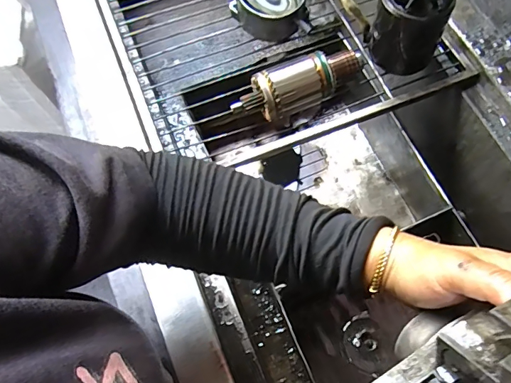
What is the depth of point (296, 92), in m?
0.496
